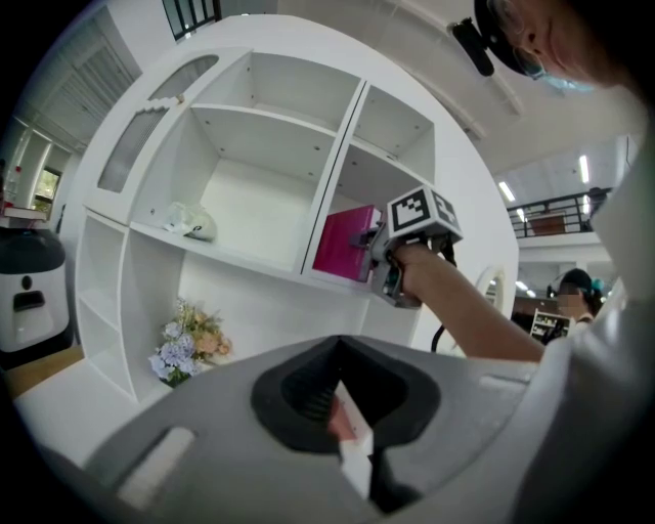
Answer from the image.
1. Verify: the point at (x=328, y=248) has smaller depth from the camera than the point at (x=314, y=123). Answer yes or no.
yes
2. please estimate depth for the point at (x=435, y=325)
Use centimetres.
66.8 cm
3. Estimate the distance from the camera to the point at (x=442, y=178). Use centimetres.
67.2 cm
